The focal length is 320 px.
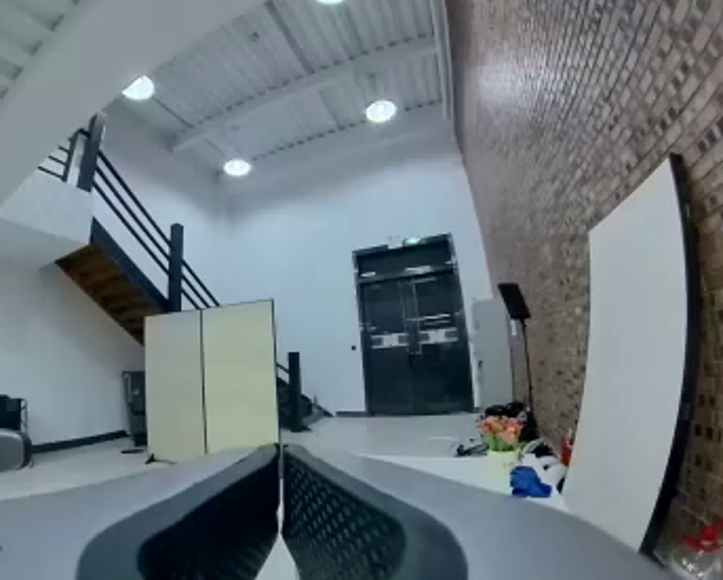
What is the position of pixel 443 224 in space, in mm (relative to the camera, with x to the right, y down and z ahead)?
(1612, -1254, 6208)

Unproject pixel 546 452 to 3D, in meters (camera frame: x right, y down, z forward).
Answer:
(1.528, 1.259, 2.314)

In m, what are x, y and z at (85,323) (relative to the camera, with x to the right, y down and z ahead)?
(-3.901, 0.500, 3.427)

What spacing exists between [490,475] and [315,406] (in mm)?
5252

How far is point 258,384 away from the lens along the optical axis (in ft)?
9.697

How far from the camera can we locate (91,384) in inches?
131.65

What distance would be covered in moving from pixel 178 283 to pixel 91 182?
71.80 inches

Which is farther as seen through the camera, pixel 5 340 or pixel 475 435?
pixel 475 435

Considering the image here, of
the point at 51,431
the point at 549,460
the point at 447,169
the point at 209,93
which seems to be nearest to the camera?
the point at 549,460

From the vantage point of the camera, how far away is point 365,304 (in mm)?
6294

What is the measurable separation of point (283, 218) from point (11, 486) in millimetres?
6533

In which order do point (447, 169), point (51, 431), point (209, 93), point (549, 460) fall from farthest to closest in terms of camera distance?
point (447, 169), point (209, 93), point (51, 431), point (549, 460)

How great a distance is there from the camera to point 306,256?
259.09 inches

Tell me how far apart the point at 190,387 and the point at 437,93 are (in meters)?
6.849

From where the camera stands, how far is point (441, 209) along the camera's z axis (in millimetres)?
6259

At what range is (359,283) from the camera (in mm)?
6339

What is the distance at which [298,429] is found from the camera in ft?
15.602

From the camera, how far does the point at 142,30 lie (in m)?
0.823

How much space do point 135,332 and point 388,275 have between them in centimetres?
471.3

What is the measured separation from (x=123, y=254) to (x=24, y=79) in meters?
2.996

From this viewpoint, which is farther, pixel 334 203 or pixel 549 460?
pixel 334 203

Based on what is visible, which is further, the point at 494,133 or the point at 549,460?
the point at 494,133

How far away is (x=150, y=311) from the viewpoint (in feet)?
12.710
